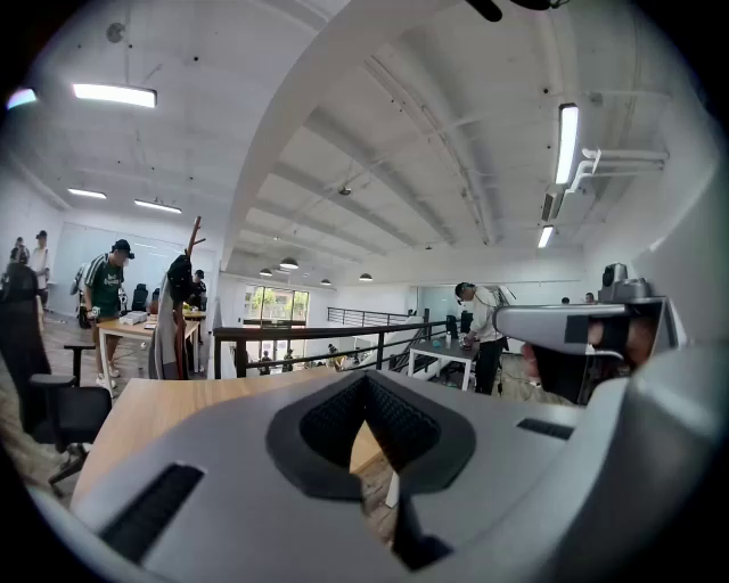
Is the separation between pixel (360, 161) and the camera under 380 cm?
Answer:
Yes
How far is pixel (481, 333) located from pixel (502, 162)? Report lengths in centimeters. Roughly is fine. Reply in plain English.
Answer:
The 3D distance between pixel (481, 333) and pixel (502, 162) comes to 255 cm.
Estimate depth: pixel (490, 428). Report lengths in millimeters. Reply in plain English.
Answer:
Pixel (490, 428) is at a depth of 47 mm.
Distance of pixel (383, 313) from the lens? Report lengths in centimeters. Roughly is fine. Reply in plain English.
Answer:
Pixel (383, 313) appears at a camera distance of 653 cm.
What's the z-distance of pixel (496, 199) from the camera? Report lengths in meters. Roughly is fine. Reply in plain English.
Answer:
Measured from the camera, pixel (496, 199) is 2.71 m away.
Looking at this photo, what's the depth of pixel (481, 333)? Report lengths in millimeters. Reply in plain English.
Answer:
The distance between the lens and pixel (481, 333) is 1826 mm.
